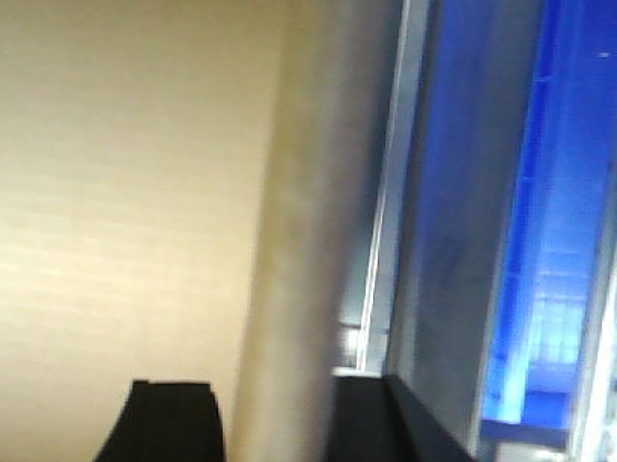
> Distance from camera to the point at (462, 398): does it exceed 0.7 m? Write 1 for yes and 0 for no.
0
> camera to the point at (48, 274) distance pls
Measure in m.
0.305 m.
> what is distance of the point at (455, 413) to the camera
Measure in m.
It's 0.292 m away.
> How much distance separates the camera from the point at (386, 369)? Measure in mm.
The depth is 323 mm.
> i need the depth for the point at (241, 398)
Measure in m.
Approximately 0.076 m.
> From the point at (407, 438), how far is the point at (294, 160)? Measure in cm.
4.3 cm
